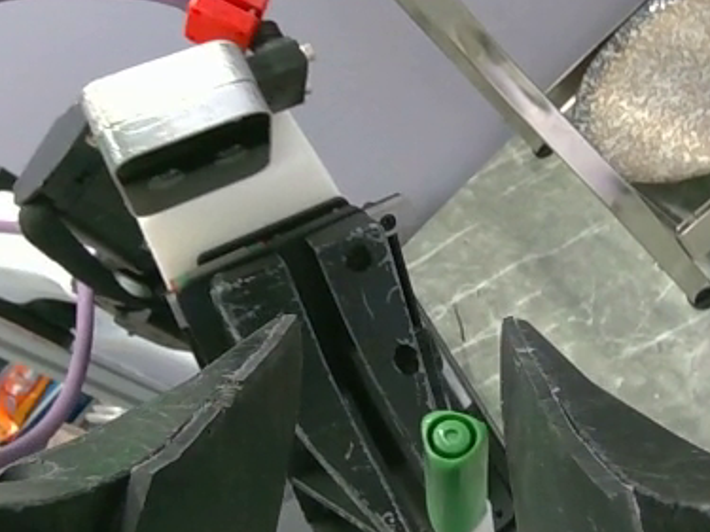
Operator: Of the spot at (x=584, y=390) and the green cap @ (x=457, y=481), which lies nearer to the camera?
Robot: spot at (x=584, y=390)
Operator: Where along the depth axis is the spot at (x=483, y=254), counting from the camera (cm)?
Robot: 74.3
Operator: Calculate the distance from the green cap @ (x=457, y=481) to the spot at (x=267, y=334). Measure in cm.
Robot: 4.5
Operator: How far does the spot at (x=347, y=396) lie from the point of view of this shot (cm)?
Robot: 21.3
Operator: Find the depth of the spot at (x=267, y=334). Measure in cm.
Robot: 13.5
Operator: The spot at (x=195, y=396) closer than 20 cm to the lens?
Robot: Yep.
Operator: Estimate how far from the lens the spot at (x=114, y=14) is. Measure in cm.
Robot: 67.6
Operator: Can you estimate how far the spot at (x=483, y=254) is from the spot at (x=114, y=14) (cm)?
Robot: 41.0
